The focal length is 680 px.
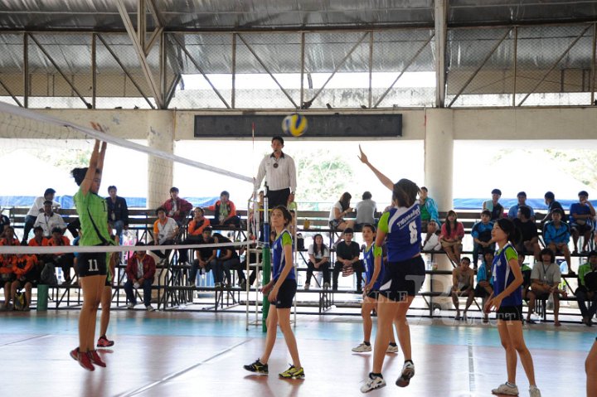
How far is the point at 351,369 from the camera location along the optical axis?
7.21 m

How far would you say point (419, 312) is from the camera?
14.4 meters

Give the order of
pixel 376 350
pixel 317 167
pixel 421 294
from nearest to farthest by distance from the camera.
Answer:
pixel 376 350
pixel 421 294
pixel 317 167

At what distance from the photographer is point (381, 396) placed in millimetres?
5820

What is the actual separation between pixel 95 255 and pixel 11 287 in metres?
7.99

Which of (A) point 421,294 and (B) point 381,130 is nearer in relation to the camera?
(A) point 421,294

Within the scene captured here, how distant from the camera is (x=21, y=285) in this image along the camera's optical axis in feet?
45.0

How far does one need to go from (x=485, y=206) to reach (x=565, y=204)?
523cm

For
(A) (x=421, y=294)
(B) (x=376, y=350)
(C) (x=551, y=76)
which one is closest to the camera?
(B) (x=376, y=350)

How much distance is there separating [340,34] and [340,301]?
20.8ft

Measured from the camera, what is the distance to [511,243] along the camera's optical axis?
247 inches

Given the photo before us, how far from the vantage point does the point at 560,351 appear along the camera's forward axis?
9.08 metres

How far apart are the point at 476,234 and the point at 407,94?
4.46 m

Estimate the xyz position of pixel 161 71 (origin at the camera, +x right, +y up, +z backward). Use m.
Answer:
(-3.35, 3.10, -16.62)

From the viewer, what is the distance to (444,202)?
1551cm

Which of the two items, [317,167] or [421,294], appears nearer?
[421,294]

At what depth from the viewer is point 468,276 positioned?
42.2ft

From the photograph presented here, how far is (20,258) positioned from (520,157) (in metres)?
28.2

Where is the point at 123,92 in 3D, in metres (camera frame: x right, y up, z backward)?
(-4.38, 2.66, -17.09)

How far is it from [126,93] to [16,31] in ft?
9.73

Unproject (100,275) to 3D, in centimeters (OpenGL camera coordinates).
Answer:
(-192, -75, -662)

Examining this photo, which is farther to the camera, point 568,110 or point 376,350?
point 568,110

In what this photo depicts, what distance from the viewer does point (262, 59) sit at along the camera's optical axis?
1683 cm
